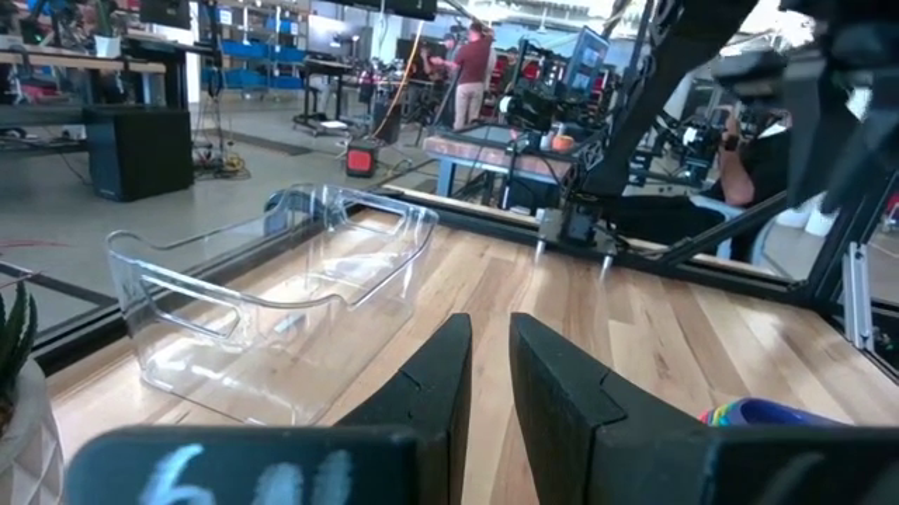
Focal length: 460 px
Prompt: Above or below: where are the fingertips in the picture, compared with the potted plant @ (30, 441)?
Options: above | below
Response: above

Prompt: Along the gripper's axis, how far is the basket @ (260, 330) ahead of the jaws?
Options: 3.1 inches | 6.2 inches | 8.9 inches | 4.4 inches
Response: 6.2 inches

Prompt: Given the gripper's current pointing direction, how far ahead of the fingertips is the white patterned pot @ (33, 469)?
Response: 0.4 inches

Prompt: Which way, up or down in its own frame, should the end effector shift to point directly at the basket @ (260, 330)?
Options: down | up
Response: down

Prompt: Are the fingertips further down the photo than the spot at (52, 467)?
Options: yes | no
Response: no

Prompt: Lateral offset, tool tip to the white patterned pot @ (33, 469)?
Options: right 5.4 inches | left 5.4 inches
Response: left 5.4 inches

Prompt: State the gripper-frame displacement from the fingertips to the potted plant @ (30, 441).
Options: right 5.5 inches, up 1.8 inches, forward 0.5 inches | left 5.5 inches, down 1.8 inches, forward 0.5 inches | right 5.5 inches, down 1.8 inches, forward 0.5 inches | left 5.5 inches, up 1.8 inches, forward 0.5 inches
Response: left 5.5 inches, down 1.8 inches, forward 0.5 inches

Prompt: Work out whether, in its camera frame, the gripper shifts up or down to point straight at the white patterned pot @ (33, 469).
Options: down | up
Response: down

